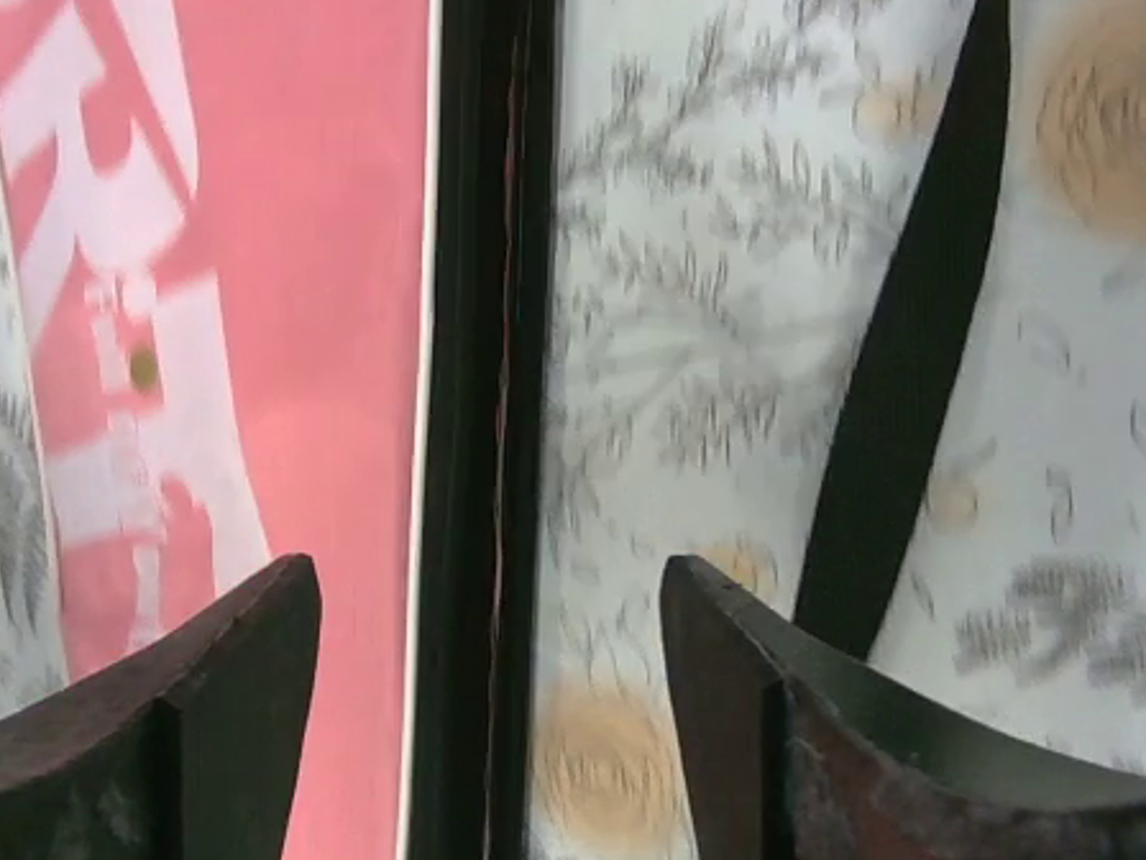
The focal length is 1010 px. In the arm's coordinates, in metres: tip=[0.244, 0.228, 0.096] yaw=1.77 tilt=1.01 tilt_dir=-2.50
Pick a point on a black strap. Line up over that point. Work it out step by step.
Black strap: at (888, 426)
Going straight down, the gripper lands at: (701, 544)
Gap right in the image ≈ 0.039 m
Gap up in the image ≈ 0.025 m
Image right, in the arm's axes = (cos(yaw), sin(yaw)) = (cos(1.77), sin(1.77)) = (-0.198, 0.980)
Image up, in the arm's axes = (-sin(yaw), cos(yaw)) = (-0.980, -0.198)
Move = gap right × image right + gap up × image up = 0.039 × (-0.198, 0.980) + 0.025 × (-0.980, -0.198) = (-0.032, 0.033) m
New position = tip + move = (0.244, 0.228) + (-0.032, 0.033) = (0.212, 0.261) m
Distance to move = √((-0.032)² + 0.033²) = 0.046 m
Lined up already (within 0.02 m)? 0.046 ≥ 0.02, so no
